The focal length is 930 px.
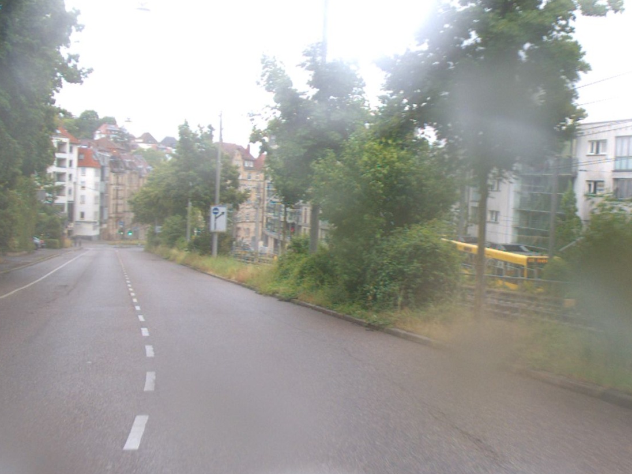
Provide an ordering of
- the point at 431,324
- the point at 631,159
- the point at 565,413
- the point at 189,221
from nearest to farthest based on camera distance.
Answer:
the point at 565,413
the point at 431,324
the point at 631,159
the point at 189,221

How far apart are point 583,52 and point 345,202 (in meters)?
8.32

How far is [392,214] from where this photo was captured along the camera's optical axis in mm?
21007

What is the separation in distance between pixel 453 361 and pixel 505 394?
296cm

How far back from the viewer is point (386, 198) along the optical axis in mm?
20703

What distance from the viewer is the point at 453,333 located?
570 inches

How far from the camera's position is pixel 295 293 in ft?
88.1

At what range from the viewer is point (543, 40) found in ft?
46.9

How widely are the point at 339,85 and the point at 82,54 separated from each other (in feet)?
54.1

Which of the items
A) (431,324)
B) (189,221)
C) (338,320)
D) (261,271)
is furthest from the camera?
(189,221)

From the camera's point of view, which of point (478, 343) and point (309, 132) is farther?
point (309, 132)

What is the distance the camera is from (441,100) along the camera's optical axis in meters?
14.4

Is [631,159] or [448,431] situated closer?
[448,431]

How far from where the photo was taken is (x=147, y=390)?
33.8 ft

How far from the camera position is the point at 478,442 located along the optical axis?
7.49m

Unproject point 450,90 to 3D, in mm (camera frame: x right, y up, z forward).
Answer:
(2124, 2209, 14640)

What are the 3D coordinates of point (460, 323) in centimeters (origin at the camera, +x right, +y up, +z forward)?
(234, -134, 1491)

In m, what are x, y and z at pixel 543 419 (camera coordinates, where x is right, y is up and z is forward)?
(2.09, -1.61, 8.41)

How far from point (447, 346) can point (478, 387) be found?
12.7 ft

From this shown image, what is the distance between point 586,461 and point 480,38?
11.1 meters

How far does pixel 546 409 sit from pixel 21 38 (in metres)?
29.8

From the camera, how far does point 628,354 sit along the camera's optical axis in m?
10.2
